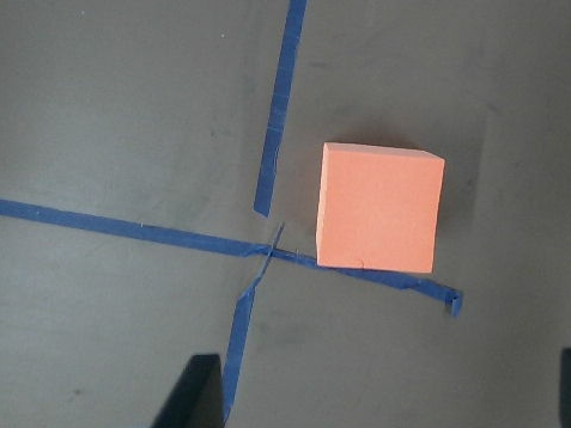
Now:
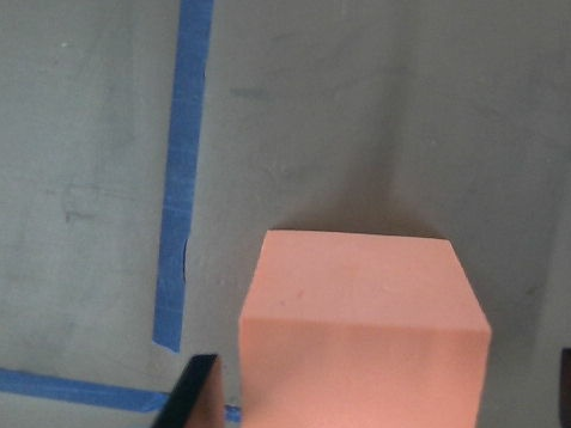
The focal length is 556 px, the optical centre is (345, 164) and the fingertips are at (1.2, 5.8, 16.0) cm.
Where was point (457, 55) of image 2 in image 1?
[428, 48]
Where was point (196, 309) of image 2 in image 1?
[280, 190]
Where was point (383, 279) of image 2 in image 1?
[392, 153]
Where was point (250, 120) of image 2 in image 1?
[319, 80]
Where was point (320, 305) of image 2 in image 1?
[363, 153]
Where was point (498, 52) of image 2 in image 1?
[450, 47]
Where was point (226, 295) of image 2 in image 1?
[299, 182]
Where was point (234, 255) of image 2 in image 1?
[304, 157]
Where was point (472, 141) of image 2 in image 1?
[436, 95]
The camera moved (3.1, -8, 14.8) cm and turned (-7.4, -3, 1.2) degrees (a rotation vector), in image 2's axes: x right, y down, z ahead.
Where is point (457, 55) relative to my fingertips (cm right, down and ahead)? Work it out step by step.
Match in image 1: (428, 48)
Lens distortion: small
Without the rotation = (428, 48) rotated by (7.4, 3, -1.2) degrees = (458, -33)
Shift in y = -33 - 55 = -88 px
Pixels from centre = -33 - 164 = -197 px
Depth = (focal length * move down - pixels from centre * move ahead) / shift = (556 * (-8) - (-197) * 14.8) / (-88) = (-4448 - (-2915.6)) / (-88) = -1532.4 / (-88) = 17.4 cm
Right of the camera = (x - centre x) * depth / focal length = (457 - 345) * 17.4 / 556 = 3.5 cm
Down from the camera = (y - centre y) * depth / focal length = (55 - 164) * 17.4 / 556 = -3.4 cm
From the fingertips = (right, down, depth) - fingertips = (3.5, -3.4, 17.4) - (1.2, 5.8, 16.0) = (2.3, -9.2, 1.4) cm
Is that point where the fingertips would close? no
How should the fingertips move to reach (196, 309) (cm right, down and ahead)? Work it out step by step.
Match in image 1: (280, 190)
Lens distortion: small
Without the rotation = (280, 190) rotated by (7.4, 3, -1.2) degrees = (309, 119)
Shift in y = 119 - 309 = -190 px
Pixels from centre = 119 - 164 = -45 px
Depth = (focal length * move down - pixels from centre * move ahead) / shift = (556 * (-8) - (-45) * 14.8) / (-190) = (-4448 - (-666)) / (-190) = -3782 / (-190) = 19.9 cm
Right of the camera = (x - centre x) * depth / focal length = (196 - 345) * 19.9 / 556 = -5.3 cm
Down from the camera = (y - centre y) * depth / focal length = (309 - 164) * 19.9 / 556 = 5.2 cm
From the fingertips = (right, down, depth) - fingertips = (-5.3, 5.2, 19.9) - (1.2, 5.8, 16.0) = (-6.5, -0.6, 3.9) cm
Is that point where the fingertips would close? no
